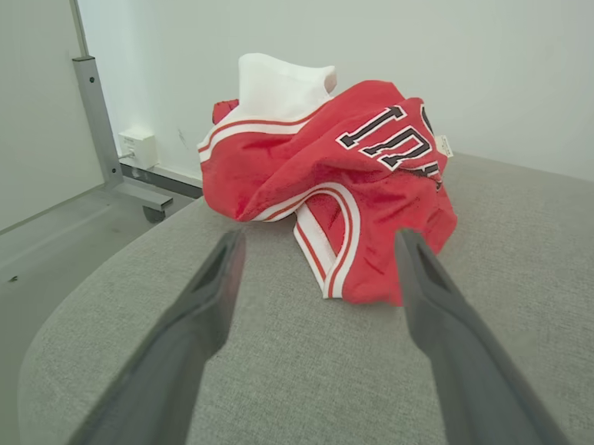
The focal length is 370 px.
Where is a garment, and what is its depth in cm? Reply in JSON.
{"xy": [330, 176], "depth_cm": 28.3}
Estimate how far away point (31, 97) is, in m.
0.739
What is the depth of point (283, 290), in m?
0.280
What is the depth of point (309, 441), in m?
0.204
